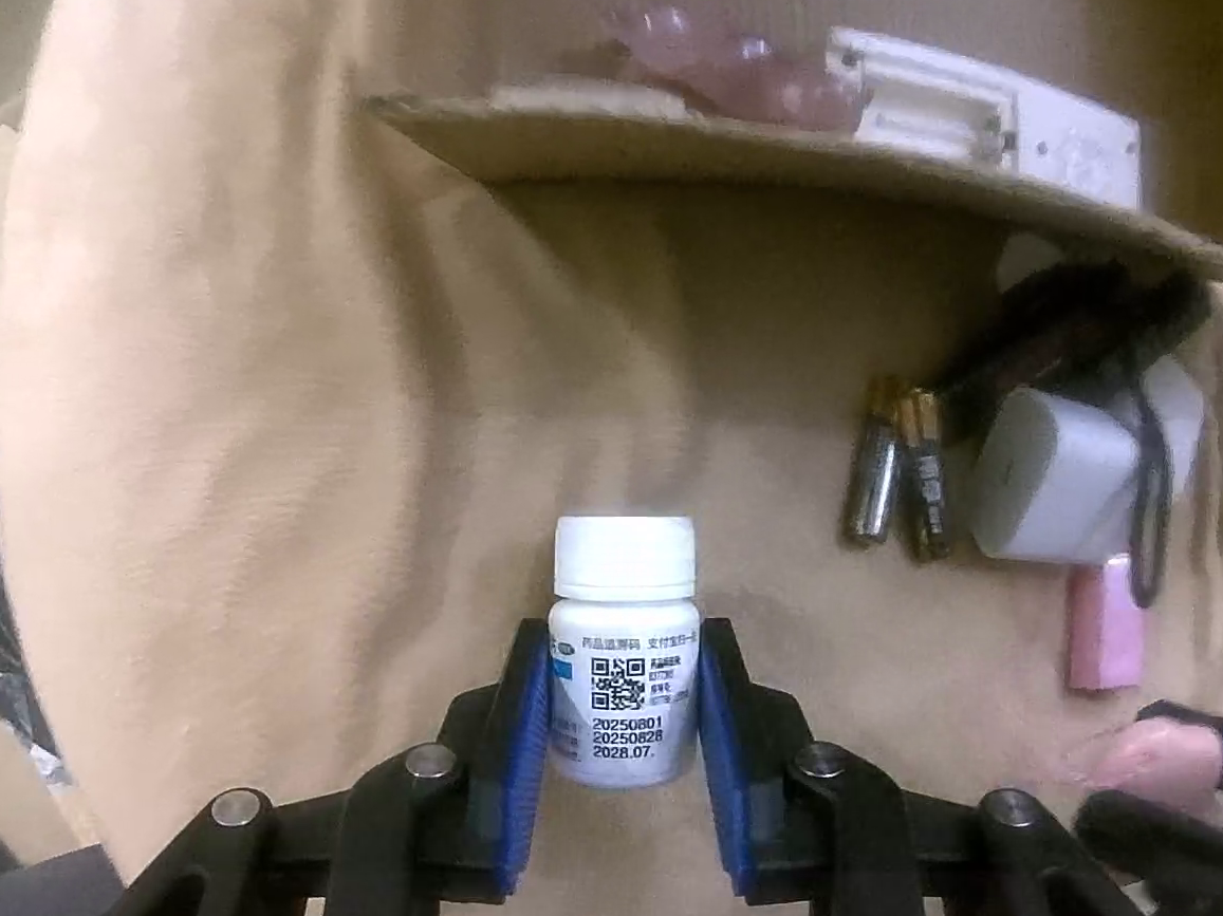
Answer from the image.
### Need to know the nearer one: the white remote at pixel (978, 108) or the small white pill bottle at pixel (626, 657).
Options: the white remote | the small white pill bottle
the small white pill bottle

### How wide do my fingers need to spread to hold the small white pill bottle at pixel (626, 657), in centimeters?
2.6 centimeters

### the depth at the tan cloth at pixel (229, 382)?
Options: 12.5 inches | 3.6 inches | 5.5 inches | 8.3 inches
5.5 inches

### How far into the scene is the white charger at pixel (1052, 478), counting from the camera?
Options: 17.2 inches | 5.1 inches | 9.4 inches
5.1 inches

